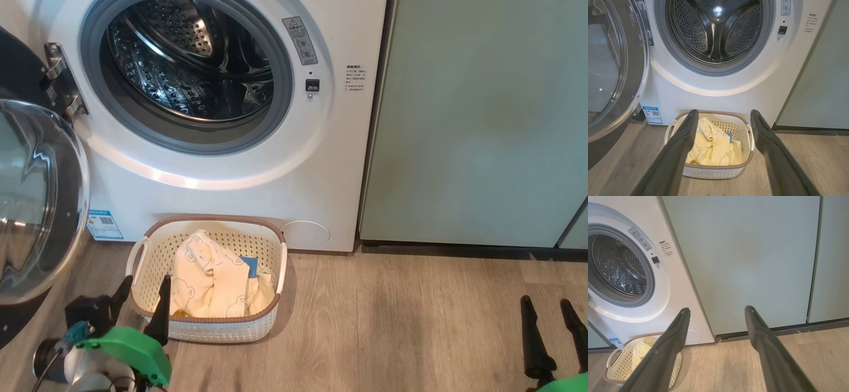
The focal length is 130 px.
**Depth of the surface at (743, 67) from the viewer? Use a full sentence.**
In this image, the depth of the surface at (743, 67) is roughly 18.5 inches.

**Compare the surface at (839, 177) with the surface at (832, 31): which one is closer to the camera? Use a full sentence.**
Of the surface at (839, 177) and the surface at (832, 31), the one in front from the camera's view is the surface at (832, 31).

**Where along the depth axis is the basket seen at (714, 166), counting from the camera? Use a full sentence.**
The distance from the camera to the basket seen at (714, 166) comes out to 16.3 inches.

